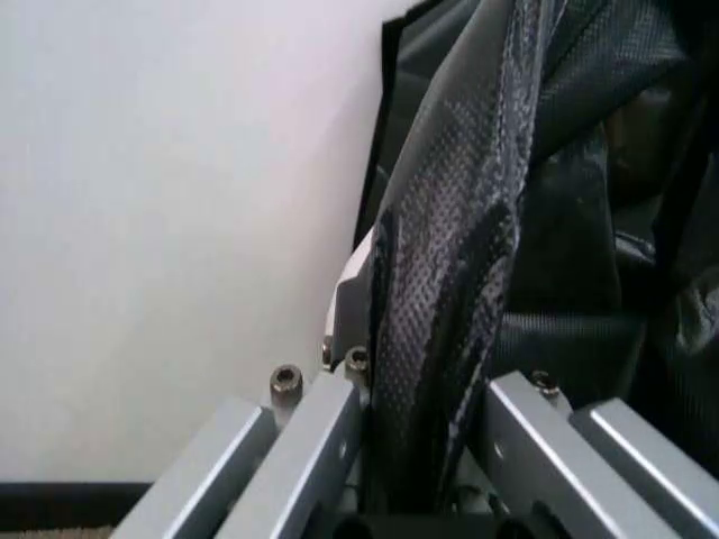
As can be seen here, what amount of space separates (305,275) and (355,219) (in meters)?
0.067

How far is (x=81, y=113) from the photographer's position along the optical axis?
11.21 inches

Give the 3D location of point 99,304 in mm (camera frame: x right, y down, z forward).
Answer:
(-241, 22, 338)

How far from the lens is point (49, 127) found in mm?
283

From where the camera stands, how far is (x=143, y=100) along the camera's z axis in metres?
0.291

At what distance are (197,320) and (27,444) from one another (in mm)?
202

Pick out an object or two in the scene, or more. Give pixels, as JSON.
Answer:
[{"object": "crinkly film", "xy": [449, 280]}]

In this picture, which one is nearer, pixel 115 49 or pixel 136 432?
pixel 115 49

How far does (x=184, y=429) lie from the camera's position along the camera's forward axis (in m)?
0.404

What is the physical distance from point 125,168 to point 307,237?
162 millimetres

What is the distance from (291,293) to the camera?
37.6cm

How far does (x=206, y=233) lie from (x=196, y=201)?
0.024 metres

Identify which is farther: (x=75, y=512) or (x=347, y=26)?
(x=75, y=512)

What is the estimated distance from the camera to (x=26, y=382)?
34.7cm

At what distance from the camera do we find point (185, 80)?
0.293m

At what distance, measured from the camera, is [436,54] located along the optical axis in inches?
11.34

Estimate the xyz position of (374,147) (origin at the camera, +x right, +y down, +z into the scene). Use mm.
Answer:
(16, -85, 329)
